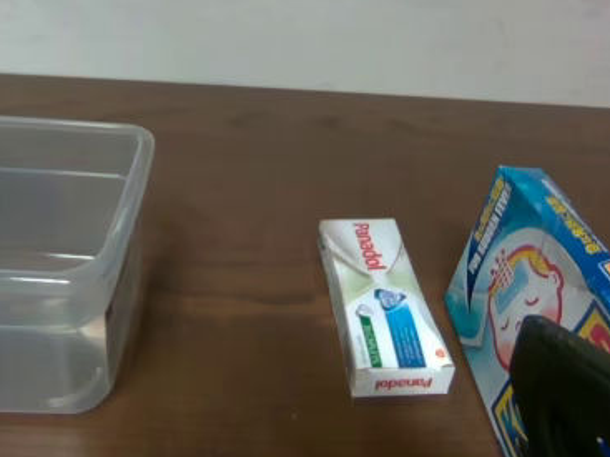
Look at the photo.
Check whether the white Panadol box measures more than 0.1 metres from side to side. True or false? -> False.
the depth at the white Panadol box? Roughly is fine. Answer in a sentence. -> The depth of the white Panadol box is 0.27 metres.
